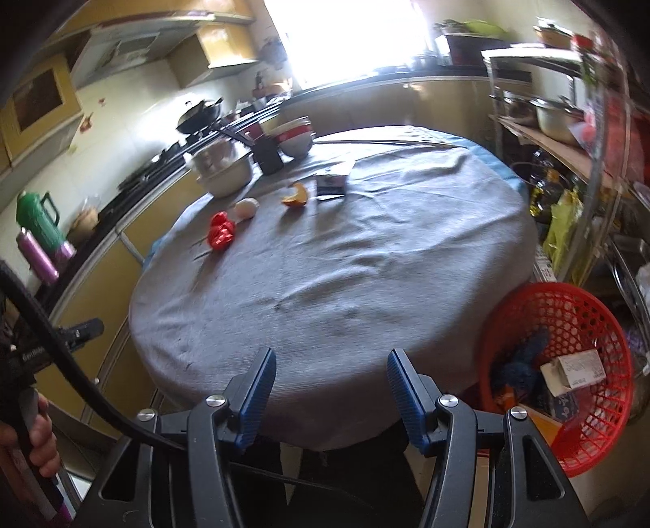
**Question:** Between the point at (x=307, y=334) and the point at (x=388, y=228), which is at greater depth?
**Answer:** The point at (x=388, y=228)

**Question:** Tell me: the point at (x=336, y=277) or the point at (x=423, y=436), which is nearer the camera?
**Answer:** The point at (x=423, y=436)

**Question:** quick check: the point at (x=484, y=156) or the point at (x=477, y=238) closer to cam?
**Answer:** The point at (x=477, y=238)

